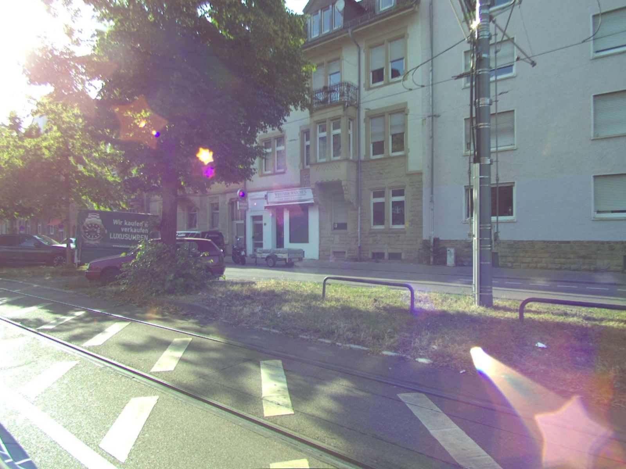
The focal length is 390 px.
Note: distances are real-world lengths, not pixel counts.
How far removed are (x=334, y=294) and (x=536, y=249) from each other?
36.2ft

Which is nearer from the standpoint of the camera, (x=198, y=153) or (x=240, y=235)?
(x=198, y=153)

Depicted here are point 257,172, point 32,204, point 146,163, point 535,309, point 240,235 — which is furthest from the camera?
point 240,235

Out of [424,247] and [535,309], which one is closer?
[535,309]

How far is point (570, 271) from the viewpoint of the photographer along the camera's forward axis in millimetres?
14780

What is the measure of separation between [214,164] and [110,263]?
4214 mm

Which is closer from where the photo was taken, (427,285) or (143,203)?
(427,285)

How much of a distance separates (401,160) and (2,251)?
1900 cm

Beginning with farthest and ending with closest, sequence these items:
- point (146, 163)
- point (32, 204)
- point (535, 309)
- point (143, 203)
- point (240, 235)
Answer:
point (143, 203), point (240, 235), point (32, 204), point (146, 163), point (535, 309)

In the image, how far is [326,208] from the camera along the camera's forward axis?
70.9 feet

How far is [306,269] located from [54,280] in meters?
9.76

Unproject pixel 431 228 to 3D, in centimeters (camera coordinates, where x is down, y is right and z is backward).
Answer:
(-28, 539, -1791)

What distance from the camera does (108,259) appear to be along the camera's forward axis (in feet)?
35.6

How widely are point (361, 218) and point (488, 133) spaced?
41.6 feet

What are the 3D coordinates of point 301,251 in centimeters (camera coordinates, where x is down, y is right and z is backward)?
(81, -59, -1907)

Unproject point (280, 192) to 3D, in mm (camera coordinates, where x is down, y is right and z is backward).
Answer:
(-2477, -1950, -23521)

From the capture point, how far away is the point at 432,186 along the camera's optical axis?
58.9 feet

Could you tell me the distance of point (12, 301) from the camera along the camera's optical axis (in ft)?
30.3

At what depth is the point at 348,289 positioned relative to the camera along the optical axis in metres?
9.70

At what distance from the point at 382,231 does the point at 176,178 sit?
12.2m

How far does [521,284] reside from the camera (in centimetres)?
1166

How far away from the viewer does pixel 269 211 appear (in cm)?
2410

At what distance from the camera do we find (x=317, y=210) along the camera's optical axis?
21.9 m
